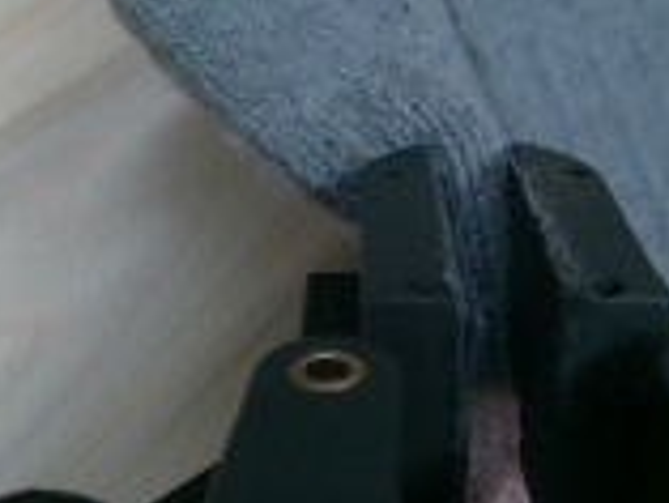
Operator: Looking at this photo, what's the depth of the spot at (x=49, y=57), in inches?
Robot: Roughly 7.3 in from the viewpoint.
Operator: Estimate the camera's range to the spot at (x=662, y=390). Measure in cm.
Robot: Looks like 7.1 cm.
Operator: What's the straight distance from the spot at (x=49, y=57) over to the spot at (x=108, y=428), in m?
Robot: Around 0.074 m, point to point.
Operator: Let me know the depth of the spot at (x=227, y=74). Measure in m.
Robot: The camera is 0.103 m from the spot at (x=227, y=74).
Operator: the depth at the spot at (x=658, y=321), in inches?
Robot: Looks like 3.1 in.
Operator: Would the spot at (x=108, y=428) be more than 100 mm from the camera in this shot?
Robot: Yes.
